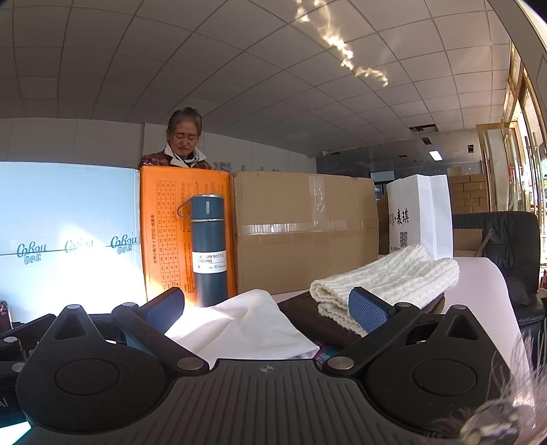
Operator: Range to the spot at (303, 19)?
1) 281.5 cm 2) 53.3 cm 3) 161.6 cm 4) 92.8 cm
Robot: 3
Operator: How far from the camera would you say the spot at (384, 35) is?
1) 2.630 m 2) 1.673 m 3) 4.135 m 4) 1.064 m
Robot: 2
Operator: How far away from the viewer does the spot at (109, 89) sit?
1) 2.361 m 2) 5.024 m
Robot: 1
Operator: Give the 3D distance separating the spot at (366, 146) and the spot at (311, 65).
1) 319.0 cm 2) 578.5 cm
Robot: 1
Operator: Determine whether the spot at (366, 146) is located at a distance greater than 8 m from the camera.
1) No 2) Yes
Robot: 1
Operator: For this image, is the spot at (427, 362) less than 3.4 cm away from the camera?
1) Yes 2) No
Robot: 2
